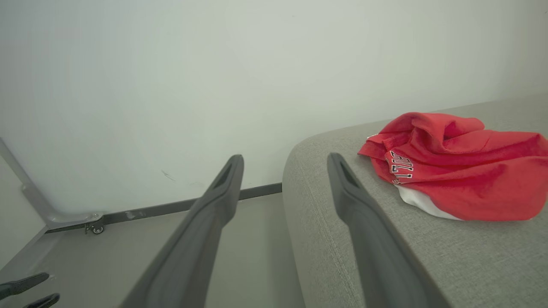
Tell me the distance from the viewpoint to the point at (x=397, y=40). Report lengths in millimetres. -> I'd say 616 mm.
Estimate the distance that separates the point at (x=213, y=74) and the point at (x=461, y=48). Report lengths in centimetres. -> About 77.1 cm apart.
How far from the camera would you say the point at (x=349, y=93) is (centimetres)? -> Roughly 69.9 cm from the viewpoint.
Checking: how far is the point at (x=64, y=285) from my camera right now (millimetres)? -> About 634 mm from the camera.
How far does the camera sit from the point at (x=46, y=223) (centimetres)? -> That's 75.8 cm.
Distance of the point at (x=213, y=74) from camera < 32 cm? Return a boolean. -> false
